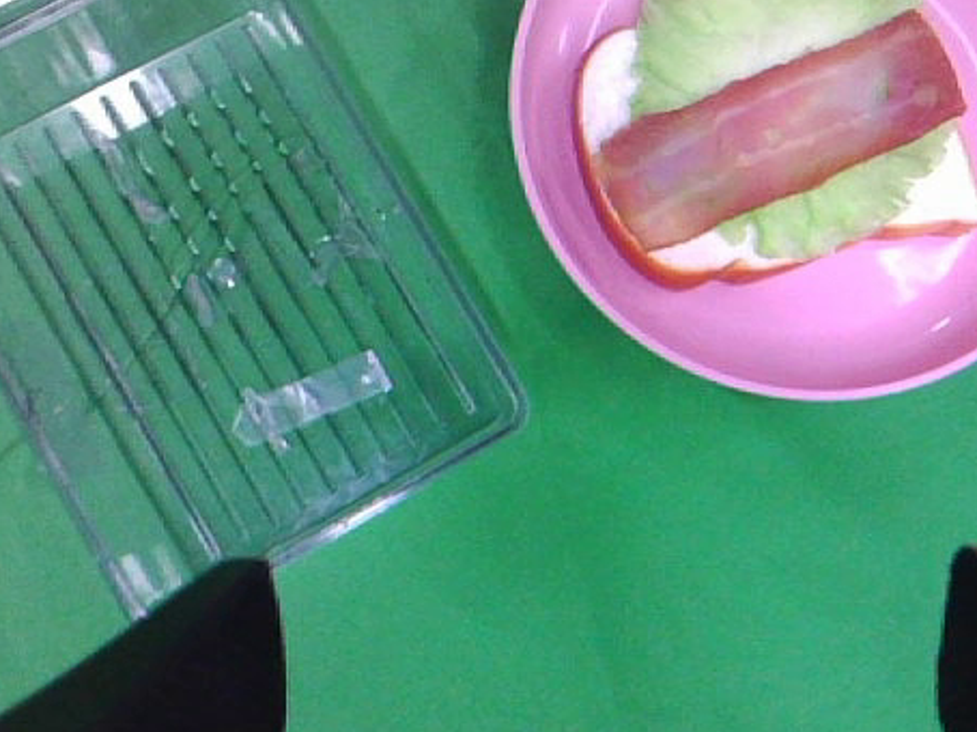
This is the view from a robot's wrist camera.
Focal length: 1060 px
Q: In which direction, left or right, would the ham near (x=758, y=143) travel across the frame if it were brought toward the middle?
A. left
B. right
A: A.
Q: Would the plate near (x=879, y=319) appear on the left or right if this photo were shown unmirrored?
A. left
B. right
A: B.
